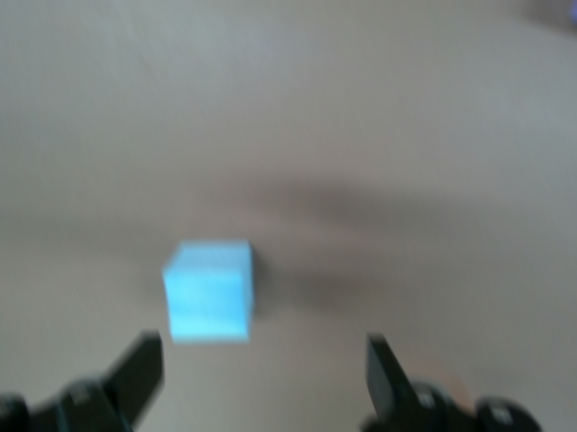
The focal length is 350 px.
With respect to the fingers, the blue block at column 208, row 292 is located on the left.
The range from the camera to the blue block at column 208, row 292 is 26.9 centimeters.
